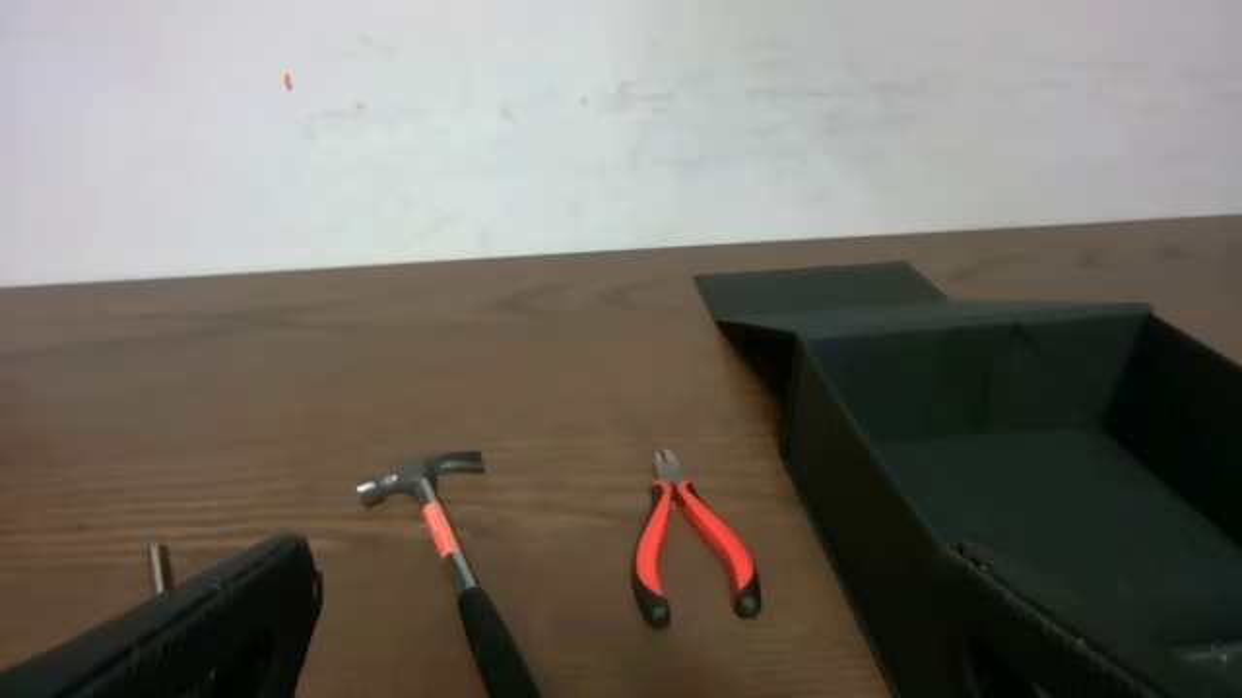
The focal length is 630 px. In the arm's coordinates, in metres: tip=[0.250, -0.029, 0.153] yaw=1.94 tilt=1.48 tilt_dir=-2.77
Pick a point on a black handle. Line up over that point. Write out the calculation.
Black handle: at (501, 667)
Spot straight below the gripper: below the image
Error right in the image ≈ -0.051 m
Error up in the image ≈ 0.083 m
Image right, in the arm's axes = (cos(yaw), sin(yaw)) = (cos(1.94), sin(1.94)) = (-0.361, 0.933)
Image up, in the arm's axes = (-sin(yaw), cos(yaw)) = (-0.933, -0.361)
Move = error right * image right + error up * image up = -0.051 * (-0.361, 0.933) + 0.083 * (-0.933, -0.361) = (-0.059, -0.078) m
Target = tip + move = (0.250, -0.029) + (-0.059, -0.078) = (0.191, -0.107) m
Distance to move = sqrt((-0.059)^2 + (-0.078)^2) = 0.098 m
Already lined up (within 0.02 m)? 0.098 >= 0.02, so no
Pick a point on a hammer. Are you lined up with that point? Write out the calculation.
Hammer: at (412, 481)
Spot straight below the gripper: below the image
Error right in the image ≈ -0.120 m
Error up in the image ≈ 0.190 m
Image right, in the arm's axes = (cos(yaw), sin(yaw)) = (cos(1.94), sin(1.94)) = (-0.361, 0.933)
Image up, in the arm's axes = (-sin(yaw), cos(yaw)) = (-0.933, -0.361)
Move = error right * image right + error up * image up = -0.120 * (-0.361, 0.933) + 0.190 * (-0.933, -0.361) = (-0.134, -0.181) m
Target = tip + move = (0.250, -0.029) + (-0.134, -0.181) = (0.116, -0.210) m
Distance to move = sqrt((-0.134)^2 + (-0.181)^2) = 0.225 m
Lined up (within 0.02 m)? 0.225 >= 0.02, so no
